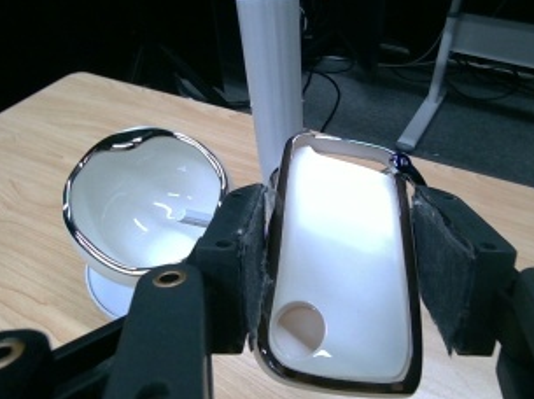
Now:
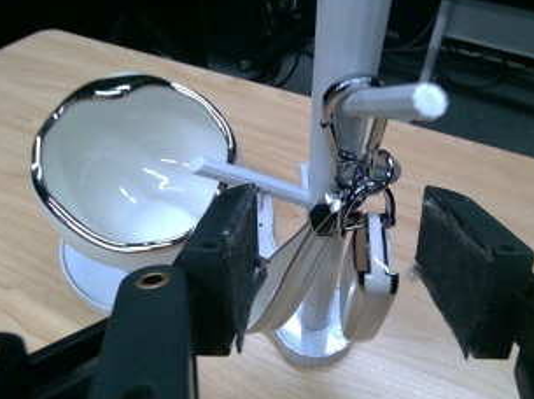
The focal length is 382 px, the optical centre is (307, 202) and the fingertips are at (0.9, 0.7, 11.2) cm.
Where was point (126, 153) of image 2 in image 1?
[139, 190]
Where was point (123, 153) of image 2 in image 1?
[136, 191]
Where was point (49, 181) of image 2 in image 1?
[77, 217]
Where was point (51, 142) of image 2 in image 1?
[78, 185]
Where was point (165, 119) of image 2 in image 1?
[170, 161]
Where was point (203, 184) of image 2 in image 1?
[204, 214]
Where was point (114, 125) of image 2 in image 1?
[128, 169]
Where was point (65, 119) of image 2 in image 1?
[89, 167]
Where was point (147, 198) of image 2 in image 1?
[157, 226]
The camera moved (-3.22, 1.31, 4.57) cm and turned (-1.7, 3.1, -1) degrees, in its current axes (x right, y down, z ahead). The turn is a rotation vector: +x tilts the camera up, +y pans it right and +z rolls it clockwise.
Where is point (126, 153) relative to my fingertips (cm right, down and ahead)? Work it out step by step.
In image 1: (139, 190)
Lens distortion: small
Without the rotation = (139, 190) rotated by (1.7, -3.1, 1) degrees = (114, 175)
Disparity in y = 175 - 153 = 22 px
Pixels from centre = 175 - 202 = -27 px
Depth = (focal length × move down - pixels from centre × move ahead) / disparity = (382 × 1.31 - (-27) × 4.57) / 22 = (500.42 - (-123.39)) / 22 = 623.81 / 22 = 28.4 cm
Right of the camera = (x - centre x) × depth / focal length = (126 - 307) × 28.4 / 382 = -13.5 cm
Down from the camera = (y - centre y) × depth / focal length = (153 - 202) × 28.4 / 382 = -3.6 cm
Offset = (right, down, depth) - fingertips = (-13.5, -3.6, 28.4) - (0.9, 0.7, 11.2) = (-14.4, -4.3, 17.2) cm
Between the fingers? no
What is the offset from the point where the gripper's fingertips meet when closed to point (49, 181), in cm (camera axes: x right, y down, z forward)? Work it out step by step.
In image 1: (77, 217)
Lens distortion: small
Without the rotation = (77, 217) rotated by (1.7, -3.1, 1) degrees = (48, 202)
Disparity in y = 202 - 181 = 21 px
Pixels from centre = 202 - 202 = 0 px
Depth = (focal length × move down - pixels from centre × move ahead) / disparity = (382 × 1.31 - 0 × 4.57) / 21 = (500.42 - 0) / 21 = 500.42 / 21 = 23.8 cm
Right of the camera ≈ -16.2 cm
Down from the camera ≈ -1.4 cm
Offset = (right, down, depth) - fingertips = (-16.2, -1.4, 23.8) - (0.9, 0.7, 11.2) = (-17.1, -2.1, 12.6) cm
Between the fingers? no
